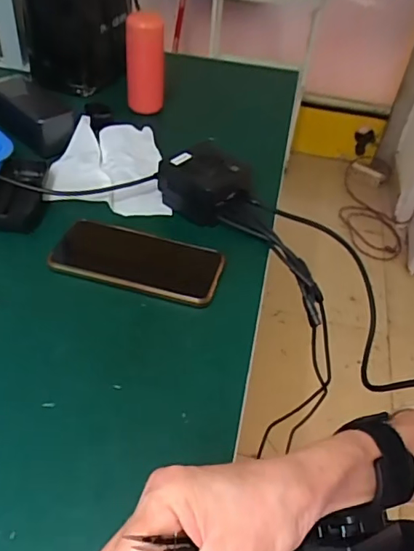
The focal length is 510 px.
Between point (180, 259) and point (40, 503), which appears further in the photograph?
point (180, 259)

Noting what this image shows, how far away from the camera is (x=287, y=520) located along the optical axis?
23.0 centimetres

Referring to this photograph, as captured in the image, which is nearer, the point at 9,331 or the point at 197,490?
the point at 197,490

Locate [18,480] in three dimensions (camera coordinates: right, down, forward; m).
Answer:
(-0.134, 0.146, 0.344)

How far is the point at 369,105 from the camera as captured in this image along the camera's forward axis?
2.533 metres

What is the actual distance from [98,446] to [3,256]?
0.767ft

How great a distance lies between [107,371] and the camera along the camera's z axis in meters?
0.416

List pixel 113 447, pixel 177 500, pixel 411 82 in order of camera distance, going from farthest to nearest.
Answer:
pixel 411 82, pixel 113 447, pixel 177 500

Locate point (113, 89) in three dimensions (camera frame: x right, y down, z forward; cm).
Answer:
(-14.7, -28.7, 82.0)

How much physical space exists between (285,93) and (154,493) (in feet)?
2.730

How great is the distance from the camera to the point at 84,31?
731 mm

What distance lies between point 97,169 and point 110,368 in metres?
0.294

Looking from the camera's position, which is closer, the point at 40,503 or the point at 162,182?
the point at 40,503

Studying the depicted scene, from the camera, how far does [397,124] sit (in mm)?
2492

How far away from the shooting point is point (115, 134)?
0.653 metres

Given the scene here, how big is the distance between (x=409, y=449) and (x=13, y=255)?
0.398 metres

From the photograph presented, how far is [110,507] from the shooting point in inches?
13.28

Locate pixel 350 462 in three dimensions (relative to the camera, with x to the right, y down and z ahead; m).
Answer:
(0.076, 0.100, 0.265)

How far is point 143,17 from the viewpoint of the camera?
2.220 ft

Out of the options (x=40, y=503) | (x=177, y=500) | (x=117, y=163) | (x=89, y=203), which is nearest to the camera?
(x=177, y=500)

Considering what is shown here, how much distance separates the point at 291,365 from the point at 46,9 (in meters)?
1.076

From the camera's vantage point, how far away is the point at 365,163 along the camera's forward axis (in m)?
2.467

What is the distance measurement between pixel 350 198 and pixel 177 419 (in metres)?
2.095
